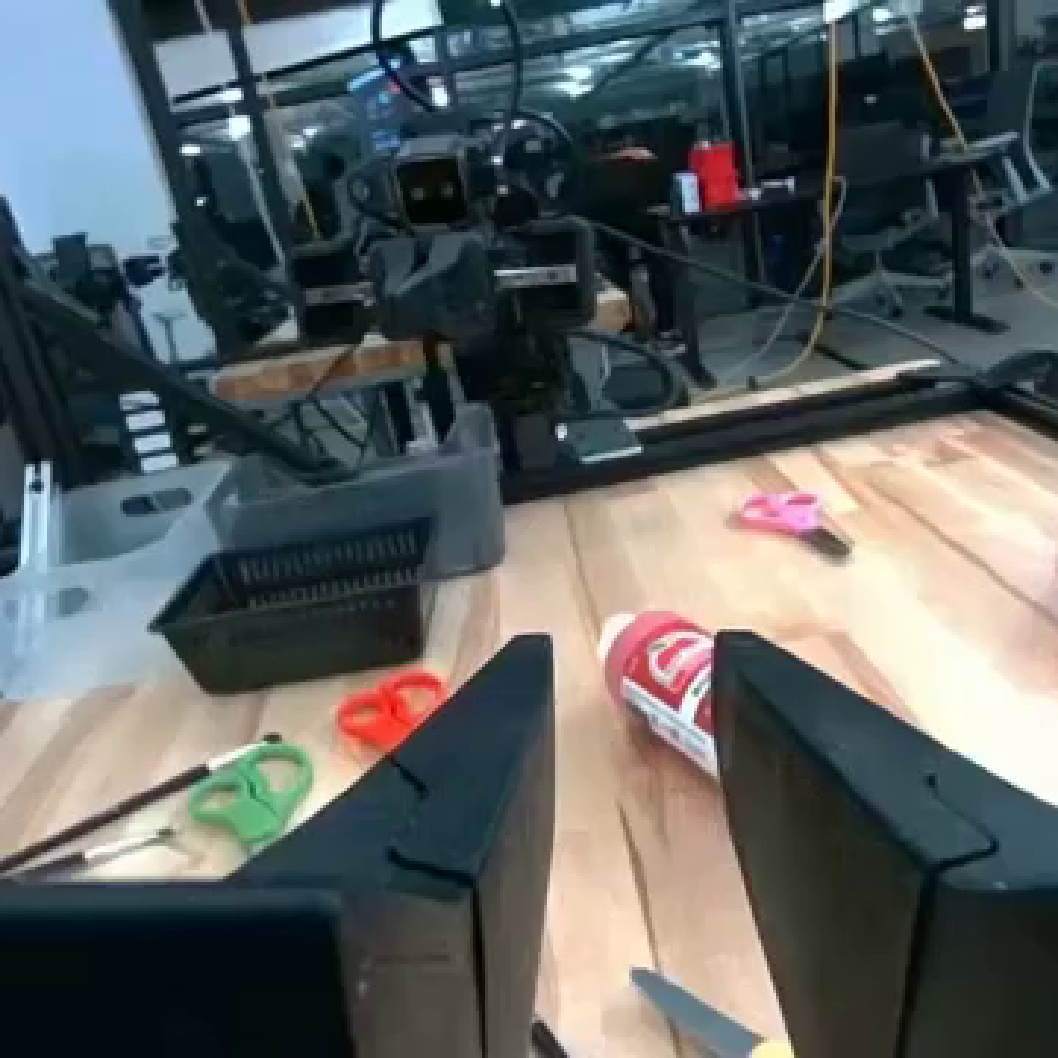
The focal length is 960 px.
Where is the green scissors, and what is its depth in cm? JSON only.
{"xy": [242, 803], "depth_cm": 42.6}
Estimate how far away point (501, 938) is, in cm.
6.8
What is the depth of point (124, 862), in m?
0.408
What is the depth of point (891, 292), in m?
4.496
